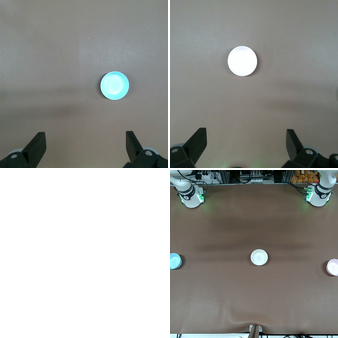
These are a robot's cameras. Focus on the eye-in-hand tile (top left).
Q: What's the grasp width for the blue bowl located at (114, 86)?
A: 12cm
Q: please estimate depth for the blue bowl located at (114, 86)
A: 61cm
